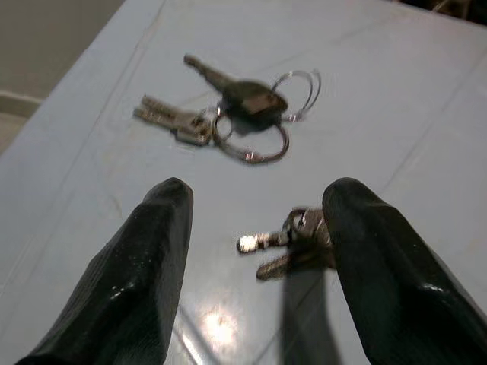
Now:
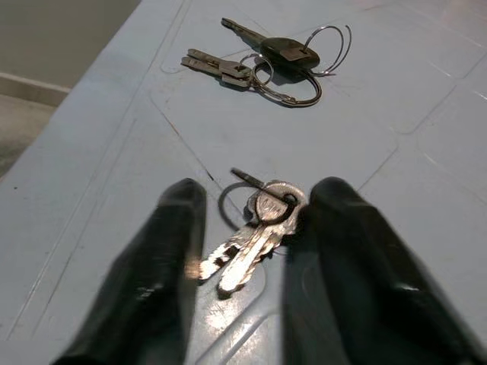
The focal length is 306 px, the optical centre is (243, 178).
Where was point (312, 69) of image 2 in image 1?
[279, 115]
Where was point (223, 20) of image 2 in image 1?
[186, 57]
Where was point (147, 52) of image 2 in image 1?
[95, 102]
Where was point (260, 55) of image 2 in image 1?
[223, 102]
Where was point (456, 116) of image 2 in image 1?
[429, 164]
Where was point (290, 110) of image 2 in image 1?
[253, 167]
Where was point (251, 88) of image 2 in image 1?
[211, 143]
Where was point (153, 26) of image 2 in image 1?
[105, 67]
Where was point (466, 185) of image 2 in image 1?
[439, 251]
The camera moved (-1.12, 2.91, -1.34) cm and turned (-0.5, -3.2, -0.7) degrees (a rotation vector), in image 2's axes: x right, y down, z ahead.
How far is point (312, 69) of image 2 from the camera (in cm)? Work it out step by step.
In image 1: (279, 115)
Lens distortion: small
Corrected for the turn = (279, 115) rotated by (0.5, 3.2, 0.7) degrees = (297, 112)
Disparity in y = 112 - 69 = 43 px
Pixels from centre = 112 - 178 = -66 px
Depth = (focal length × move down - pixels from centre × move ahead) / disparity = (306 × 2.91 - (-66) × (-1.34)) / 43 = (890.46 - 88.44) / 43 = 802.02 / 43 = 18.7 cm
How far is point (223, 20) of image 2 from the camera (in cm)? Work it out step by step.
In image 1: (186, 57)
Lens distortion: small
Corrected for the turn = (186, 57) rotated by (0.5, 3.2, 0.7) degrees = (205, 54)
Disparity in y = 54 - 20 = 34 px
Pixels from centre = 54 - 178 = -124 px
Depth = (focal length × move down - pixels from centre × move ahead) / disparity = (306 × 2.91 - (-124) × (-1.34)) / 34 = (890.46 - 166.16) / 34 = 724.3 / 34 = 21.3 cm
